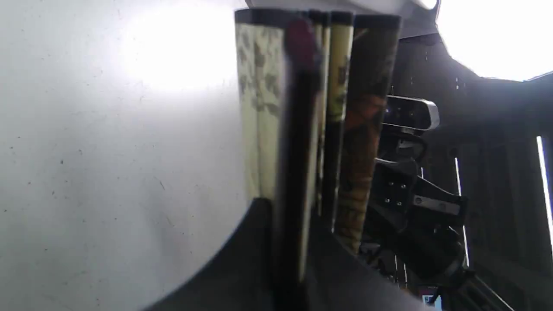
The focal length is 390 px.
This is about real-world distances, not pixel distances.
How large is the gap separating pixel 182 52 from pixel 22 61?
21.1 cm

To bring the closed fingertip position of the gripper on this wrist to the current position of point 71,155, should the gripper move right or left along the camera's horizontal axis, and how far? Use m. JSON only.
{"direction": "left", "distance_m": 0.119}

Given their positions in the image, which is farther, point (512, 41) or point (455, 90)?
point (455, 90)

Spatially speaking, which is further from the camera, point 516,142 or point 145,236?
point 516,142

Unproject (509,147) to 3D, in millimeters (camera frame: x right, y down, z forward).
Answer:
(2264, 138, 3748)

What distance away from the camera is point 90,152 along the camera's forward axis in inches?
9.69

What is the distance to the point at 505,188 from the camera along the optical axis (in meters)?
3.825

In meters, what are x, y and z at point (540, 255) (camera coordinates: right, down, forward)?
(2.496, 1.140, 3.637)

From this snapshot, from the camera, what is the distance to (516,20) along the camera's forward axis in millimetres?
2504

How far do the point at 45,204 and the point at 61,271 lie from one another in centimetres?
3.9

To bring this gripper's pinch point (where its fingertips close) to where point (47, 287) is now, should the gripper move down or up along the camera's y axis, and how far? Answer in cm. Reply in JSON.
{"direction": "down", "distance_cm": 5.1}

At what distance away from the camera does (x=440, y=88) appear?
413.8 cm

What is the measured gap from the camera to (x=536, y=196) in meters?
3.591

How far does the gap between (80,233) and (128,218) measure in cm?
5.2

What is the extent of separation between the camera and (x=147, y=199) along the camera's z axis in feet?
1.012

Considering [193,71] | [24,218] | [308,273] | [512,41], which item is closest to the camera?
[308,273]

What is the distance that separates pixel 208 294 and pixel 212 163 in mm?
401

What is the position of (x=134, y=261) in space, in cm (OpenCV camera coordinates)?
(-10.0, 9.4, 28.4)

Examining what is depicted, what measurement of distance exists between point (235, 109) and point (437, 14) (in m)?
2.489

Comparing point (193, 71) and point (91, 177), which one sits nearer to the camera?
point (91, 177)

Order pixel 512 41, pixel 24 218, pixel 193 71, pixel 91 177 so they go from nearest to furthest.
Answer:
pixel 24 218 → pixel 91 177 → pixel 193 71 → pixel 512 41

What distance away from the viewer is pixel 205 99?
0.456 metres

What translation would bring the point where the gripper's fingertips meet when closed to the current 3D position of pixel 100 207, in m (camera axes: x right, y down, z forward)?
(-0.111, 0.018, 0.129)

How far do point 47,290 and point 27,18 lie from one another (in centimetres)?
14.2

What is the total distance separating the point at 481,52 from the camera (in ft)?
8.552

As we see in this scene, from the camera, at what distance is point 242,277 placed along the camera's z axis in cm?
7.3

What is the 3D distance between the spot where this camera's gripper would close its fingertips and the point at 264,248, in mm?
36
